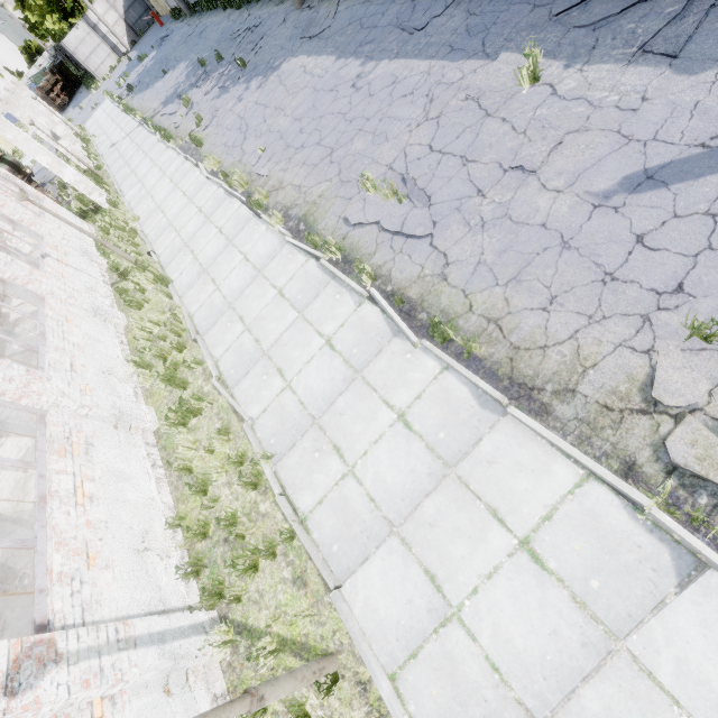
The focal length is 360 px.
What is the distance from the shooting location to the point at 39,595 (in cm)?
403

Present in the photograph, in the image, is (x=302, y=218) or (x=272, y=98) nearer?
(x=302, y=218)

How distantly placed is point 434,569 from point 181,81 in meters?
25.6

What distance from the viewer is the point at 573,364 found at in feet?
13.5

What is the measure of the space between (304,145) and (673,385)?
9.56m

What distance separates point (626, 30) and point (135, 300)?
1221 centimetres

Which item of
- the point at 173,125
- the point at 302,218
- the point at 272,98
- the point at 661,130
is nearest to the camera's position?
the point at 661,130

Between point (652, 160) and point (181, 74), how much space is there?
2477 cm

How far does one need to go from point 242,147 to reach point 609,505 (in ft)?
42.7

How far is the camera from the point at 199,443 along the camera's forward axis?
6746mm

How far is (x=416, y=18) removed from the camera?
366 inches

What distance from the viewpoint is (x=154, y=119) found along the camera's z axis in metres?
19.0

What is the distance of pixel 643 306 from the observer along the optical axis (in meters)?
4.00

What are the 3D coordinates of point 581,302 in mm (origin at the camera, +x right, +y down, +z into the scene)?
(2699, -687, 4352)

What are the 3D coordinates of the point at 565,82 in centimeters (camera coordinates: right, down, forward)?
(340, -455, 590)

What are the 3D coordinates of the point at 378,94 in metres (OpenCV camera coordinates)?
(0.48, -6.39, 8.69)

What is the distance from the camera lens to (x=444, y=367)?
489 centimetres

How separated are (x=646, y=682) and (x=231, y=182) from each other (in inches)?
494

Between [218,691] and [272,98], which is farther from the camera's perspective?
[272,98]

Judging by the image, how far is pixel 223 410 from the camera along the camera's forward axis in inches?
267

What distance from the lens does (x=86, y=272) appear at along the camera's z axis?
38.5 feet

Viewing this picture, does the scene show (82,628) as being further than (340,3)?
No

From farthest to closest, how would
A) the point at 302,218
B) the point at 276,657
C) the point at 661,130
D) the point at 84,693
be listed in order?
the point at 302,218 > the point at 661,130 > the point at 276,657 > the point at 84,693
